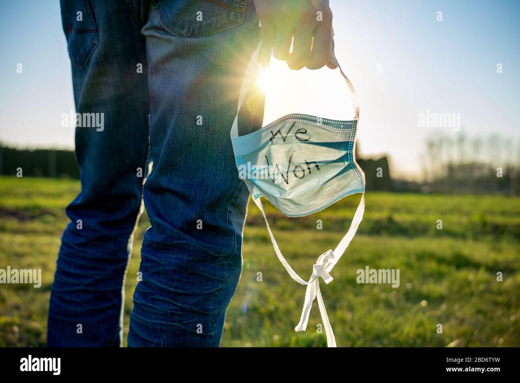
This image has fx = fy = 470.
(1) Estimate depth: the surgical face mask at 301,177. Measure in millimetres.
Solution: 631 millimetres
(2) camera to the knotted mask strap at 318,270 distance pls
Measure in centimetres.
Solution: 58.4 centimetres
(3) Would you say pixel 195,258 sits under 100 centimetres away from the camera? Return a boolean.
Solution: True
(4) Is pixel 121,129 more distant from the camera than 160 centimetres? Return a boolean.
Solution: False
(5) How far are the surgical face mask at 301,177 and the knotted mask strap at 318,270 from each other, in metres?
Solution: 0.126 metres
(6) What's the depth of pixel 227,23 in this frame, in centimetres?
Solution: 57.5 centimetres
